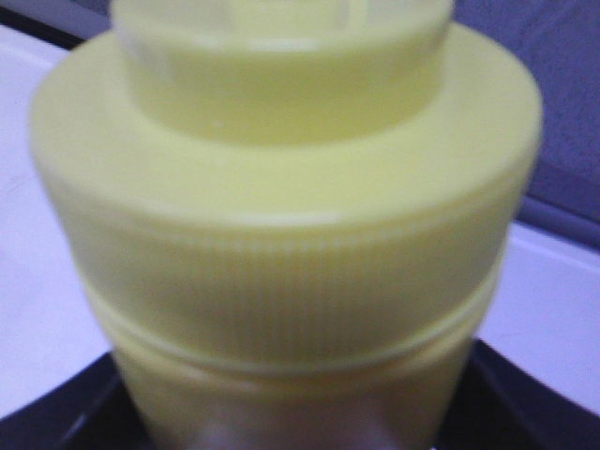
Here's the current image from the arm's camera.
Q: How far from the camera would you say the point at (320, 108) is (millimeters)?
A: 160
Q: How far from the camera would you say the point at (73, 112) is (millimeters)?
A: 180
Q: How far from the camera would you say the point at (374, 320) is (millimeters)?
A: 82
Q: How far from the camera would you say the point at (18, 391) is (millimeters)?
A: 266
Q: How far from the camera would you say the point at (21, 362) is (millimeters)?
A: 272
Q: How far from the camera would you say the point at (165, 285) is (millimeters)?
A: 83
